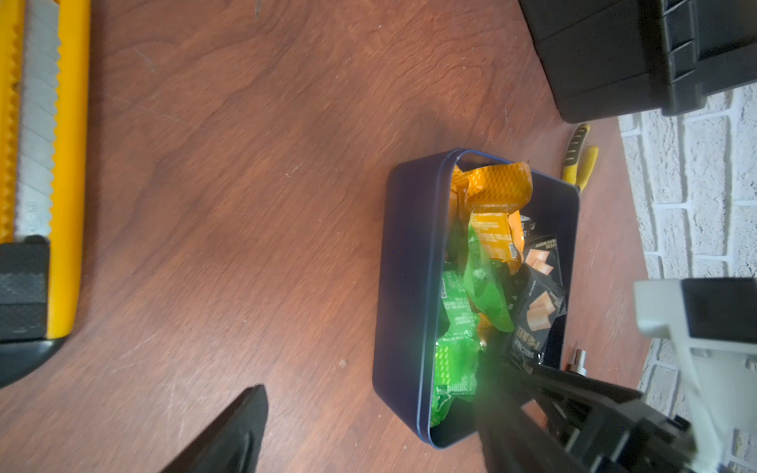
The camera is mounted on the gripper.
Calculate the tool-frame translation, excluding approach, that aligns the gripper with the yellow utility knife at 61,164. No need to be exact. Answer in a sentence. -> The in-plane displacement between the gripper axis and the yellow utility knife at 61,164 amounts to 0.12 metres left and 0.07 metres up.
